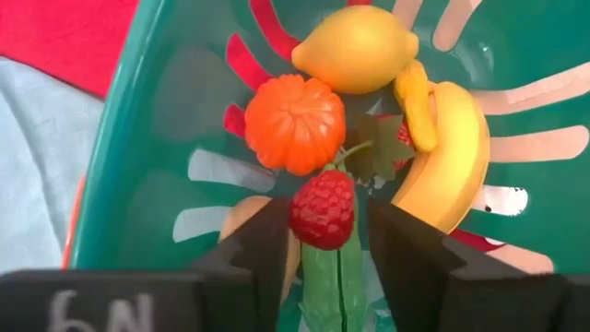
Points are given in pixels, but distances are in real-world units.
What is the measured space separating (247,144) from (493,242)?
0.13 metres

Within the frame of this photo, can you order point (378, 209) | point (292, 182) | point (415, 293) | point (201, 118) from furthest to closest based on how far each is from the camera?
point (292, 182)
point (201, 118)
point (378, 209)
point (415, 293)

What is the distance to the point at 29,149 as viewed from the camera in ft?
0.60

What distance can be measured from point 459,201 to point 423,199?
1.7 cm

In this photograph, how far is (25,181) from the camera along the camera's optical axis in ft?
0.59

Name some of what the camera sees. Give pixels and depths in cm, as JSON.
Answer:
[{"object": "red raspberry", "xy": [322, 207], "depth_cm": 9.8}]

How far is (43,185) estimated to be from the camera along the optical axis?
0.18 m

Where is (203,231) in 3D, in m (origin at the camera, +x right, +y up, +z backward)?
(-0.044, -0.032, -0.143)

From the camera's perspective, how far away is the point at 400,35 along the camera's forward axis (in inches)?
5.61

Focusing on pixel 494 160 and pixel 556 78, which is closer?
pixel 556 78

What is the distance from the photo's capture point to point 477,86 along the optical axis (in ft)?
0.56

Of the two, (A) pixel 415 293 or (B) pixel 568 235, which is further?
(B) pixel 568 235

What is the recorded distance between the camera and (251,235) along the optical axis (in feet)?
0.24

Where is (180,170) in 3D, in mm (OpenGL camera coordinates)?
(-45, -2, -117)

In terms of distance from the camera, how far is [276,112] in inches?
5.58

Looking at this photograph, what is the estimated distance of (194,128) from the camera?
118 millimetres

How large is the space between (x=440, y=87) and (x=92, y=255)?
16.3 cm

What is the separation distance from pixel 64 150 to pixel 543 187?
0.25 m
